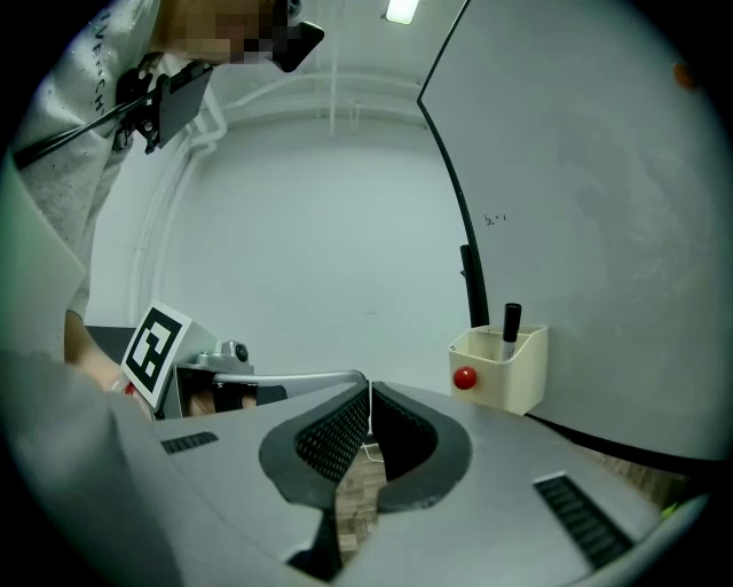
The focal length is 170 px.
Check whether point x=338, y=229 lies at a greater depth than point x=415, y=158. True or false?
false
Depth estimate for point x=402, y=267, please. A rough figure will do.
Relative to the camera, point x=402, y=267 sits at a depth of 1.5 m.
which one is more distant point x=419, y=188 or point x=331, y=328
From the camera's viewpoint, the farther of point x=419, y=188 and point x=331, y=328 is point x=419, y=188.
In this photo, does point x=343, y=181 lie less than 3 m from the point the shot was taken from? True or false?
true
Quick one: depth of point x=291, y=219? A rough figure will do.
From the lens, point x=291, y=219 is about 1.4 m away.
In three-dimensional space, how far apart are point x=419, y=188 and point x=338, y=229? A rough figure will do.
A straight line from point x=419, y=188 to point x=338, y=229 would be 1.0 m long.
